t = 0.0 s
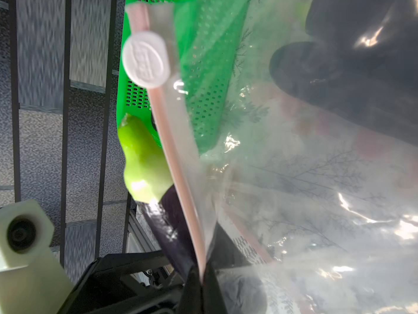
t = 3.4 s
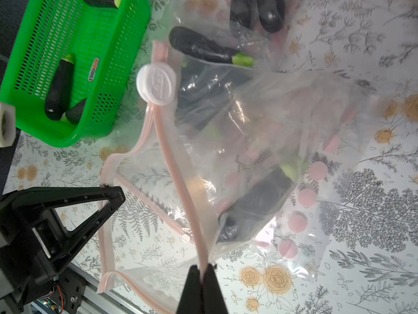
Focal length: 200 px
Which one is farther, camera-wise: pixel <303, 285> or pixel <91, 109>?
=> pixel <91, 109>
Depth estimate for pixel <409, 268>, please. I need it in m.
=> 0.272
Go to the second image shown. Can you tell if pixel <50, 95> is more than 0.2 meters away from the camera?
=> yes
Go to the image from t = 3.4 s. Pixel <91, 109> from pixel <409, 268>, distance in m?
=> 0.526
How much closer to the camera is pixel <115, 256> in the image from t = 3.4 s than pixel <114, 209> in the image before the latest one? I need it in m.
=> 0.216
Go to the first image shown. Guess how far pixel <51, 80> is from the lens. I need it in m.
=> 0.440
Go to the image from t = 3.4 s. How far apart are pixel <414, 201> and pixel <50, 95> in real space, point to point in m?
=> 0.691
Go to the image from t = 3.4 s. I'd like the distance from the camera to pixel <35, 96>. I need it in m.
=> 0.454
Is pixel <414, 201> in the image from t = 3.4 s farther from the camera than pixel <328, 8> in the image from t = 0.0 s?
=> yes
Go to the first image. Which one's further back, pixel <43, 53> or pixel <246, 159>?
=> pixel <43, 53>
